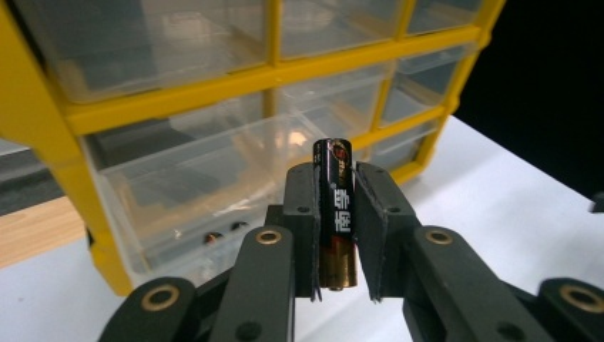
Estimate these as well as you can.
the depth at the battery @ (336,214)? [centimeters] Round it. Number only. 9
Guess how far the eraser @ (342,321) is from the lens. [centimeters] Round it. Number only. Not in view
distance from camera to the pulled-out drawer @ (214,183)? [centimeters] Round it. Number only. 21
